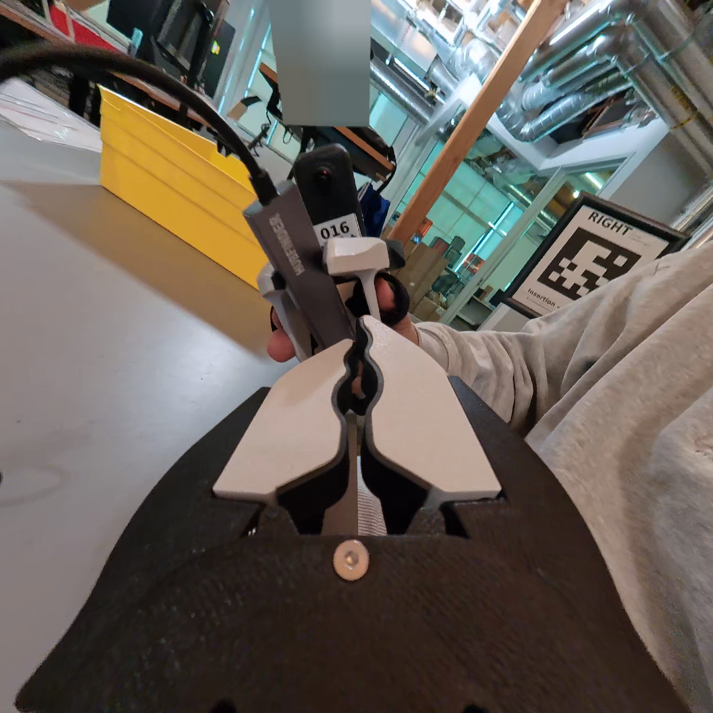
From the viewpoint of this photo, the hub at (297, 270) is 4.5 inches away.
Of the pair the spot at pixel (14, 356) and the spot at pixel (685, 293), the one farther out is the spot at pixel (685, 293).
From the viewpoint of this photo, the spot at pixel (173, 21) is 32.4 inches away.
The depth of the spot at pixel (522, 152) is 142.5 inches.
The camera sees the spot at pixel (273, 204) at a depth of 3.9 inches.
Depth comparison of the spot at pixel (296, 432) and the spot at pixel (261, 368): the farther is the spot at pixel (261, 368).
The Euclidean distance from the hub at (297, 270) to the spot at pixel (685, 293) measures 14.7 inches.
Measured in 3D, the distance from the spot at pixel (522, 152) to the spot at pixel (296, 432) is 188.1 inches.
